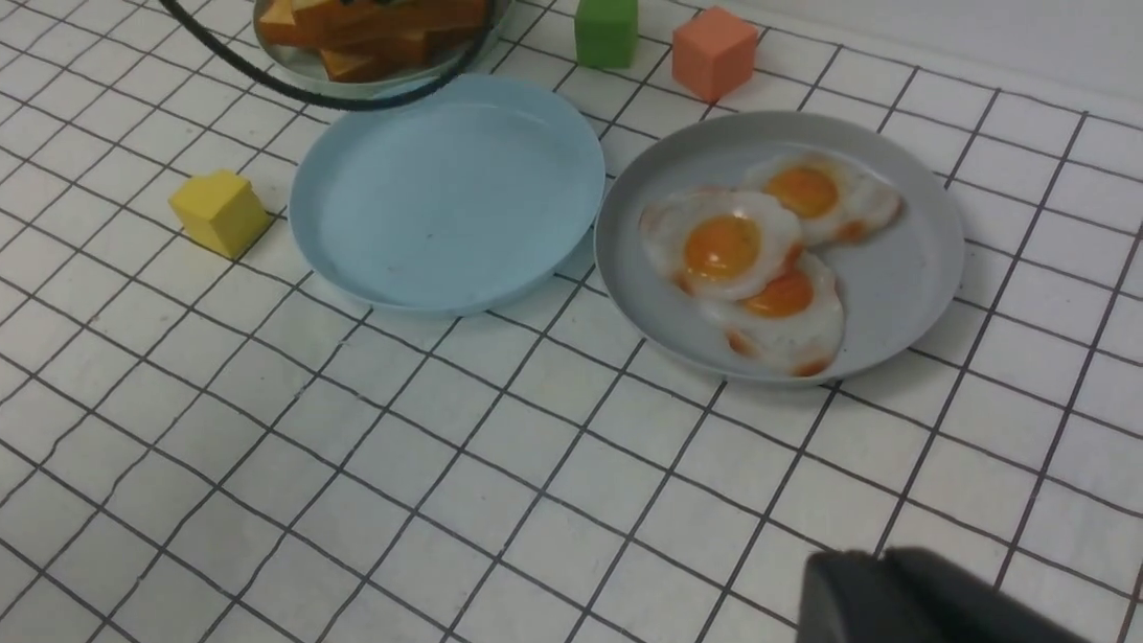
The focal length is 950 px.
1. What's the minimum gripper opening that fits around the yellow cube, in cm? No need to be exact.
approximately 5cm
